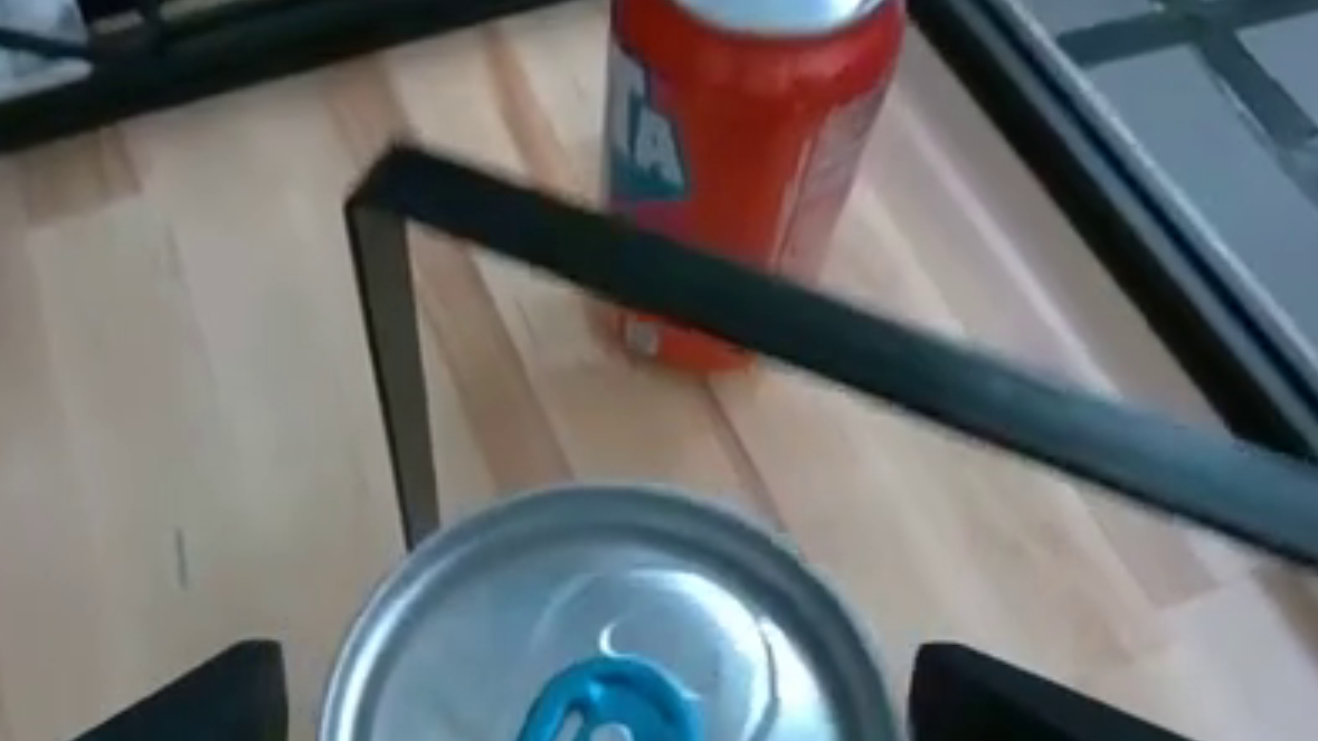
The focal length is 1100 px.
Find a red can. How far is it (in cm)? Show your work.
Pixel: (749, 125)
Endpoints: (611, 82), (879, 100)
Size in the image = √((879 − 611)² + (100 − 82)²) = 269 px
Real size ≈ 5.9 cm
Depth = focal length × real size ÷ size in the image = 1100 × 5.9 ÷ 269 = 24.1 cm
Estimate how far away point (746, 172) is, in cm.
24.7
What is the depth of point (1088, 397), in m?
0.112
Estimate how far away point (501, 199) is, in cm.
12.5
